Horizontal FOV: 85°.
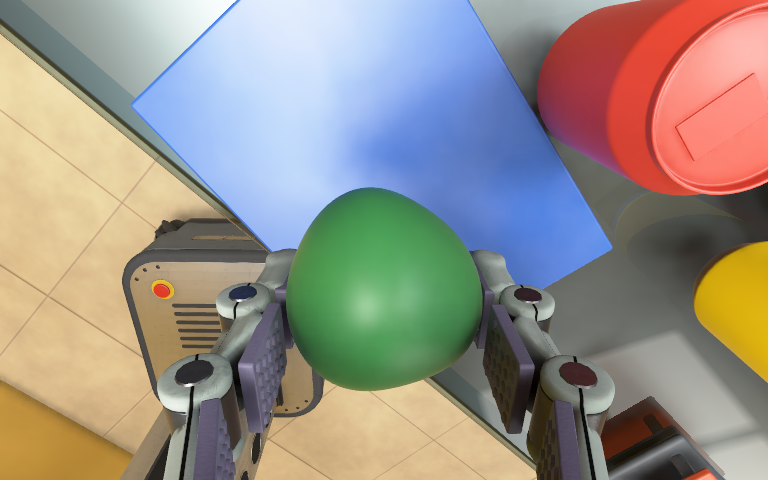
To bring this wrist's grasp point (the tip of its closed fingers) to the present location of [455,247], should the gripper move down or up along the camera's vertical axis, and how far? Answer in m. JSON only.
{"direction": "up", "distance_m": 0.018}

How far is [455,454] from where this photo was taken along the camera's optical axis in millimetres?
1457

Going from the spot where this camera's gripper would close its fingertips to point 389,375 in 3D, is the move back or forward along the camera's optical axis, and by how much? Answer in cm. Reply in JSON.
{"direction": "back", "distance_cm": 3.5}

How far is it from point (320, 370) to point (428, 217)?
50mm

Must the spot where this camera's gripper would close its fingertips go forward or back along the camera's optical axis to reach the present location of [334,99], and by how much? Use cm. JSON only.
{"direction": "forward", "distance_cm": 6.8}

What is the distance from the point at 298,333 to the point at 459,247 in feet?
0.163

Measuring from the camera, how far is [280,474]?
150.4cm

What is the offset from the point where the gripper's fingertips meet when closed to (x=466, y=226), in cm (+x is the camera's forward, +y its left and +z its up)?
(9.6, -4.6, 2.8)

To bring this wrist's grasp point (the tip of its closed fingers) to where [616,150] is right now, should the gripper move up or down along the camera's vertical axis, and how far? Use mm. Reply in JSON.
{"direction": "up", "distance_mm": 51}

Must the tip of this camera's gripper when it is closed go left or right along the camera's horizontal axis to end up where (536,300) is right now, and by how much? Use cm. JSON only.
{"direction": "right", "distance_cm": 4.2}

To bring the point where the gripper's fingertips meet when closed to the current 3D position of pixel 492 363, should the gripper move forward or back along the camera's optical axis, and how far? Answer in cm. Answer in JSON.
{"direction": "back", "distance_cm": 2.5}

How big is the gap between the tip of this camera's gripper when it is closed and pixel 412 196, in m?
0.100

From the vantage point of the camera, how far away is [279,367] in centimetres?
11.8

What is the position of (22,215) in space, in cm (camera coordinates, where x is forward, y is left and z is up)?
(108.6, 93.9, 6.4)

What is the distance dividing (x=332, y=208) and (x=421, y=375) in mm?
50

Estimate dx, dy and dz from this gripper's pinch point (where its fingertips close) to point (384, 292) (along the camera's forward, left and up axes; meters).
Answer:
(-0.044, 0.000, 0.008)

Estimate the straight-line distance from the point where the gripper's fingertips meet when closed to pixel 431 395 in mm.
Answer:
1304

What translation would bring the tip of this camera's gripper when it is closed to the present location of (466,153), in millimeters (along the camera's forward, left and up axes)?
(79, -42, 65)

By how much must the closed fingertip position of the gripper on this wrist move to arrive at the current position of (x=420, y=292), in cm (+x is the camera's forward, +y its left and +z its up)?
(-4.0, -0.8, 0.8)

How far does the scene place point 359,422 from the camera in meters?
1.394
